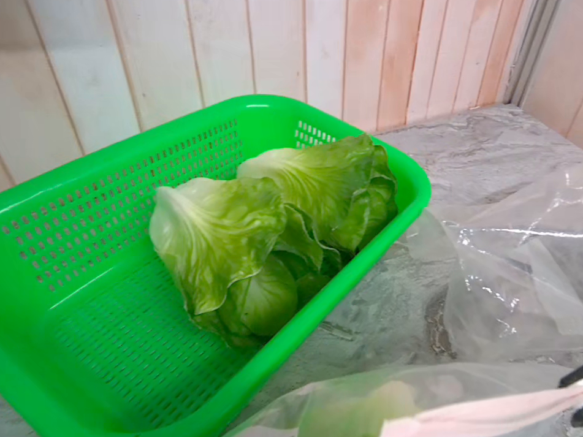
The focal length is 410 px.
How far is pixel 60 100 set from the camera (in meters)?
0.49

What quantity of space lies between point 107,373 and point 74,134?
25.4cm

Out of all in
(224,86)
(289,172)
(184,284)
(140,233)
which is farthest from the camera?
(224,86)

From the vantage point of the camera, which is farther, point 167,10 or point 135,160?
point 167,10

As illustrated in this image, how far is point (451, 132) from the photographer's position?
0.67 meters

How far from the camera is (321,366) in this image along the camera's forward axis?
0.37 m

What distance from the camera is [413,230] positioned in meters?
0.50

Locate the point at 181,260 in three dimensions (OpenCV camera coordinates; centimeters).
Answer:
(-8.5, 3.4, 36.7)

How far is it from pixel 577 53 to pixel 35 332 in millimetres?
864

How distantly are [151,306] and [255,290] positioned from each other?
0.408 ft

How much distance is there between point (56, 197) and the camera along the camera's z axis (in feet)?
1.30

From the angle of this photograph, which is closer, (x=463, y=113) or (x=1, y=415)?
(x=1, y=415)

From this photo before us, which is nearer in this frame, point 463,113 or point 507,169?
point 507,169

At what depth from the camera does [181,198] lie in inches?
15.16

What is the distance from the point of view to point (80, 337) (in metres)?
0.40

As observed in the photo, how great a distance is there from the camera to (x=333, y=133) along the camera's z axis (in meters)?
0.48

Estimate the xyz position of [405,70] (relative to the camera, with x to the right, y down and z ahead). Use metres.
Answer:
(0.189, -0.226, 0.671)

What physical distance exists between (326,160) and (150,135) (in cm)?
17.1

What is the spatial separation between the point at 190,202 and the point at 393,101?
439 millimetres

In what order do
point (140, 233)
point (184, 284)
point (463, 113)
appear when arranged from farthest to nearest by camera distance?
point (463, 113), point (140, 233), point (184, 284)

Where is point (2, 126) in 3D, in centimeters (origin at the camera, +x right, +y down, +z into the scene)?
(-26.5, -7.9, 48.0)

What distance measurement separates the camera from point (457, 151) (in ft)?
2.07

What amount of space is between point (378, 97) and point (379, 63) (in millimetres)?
51
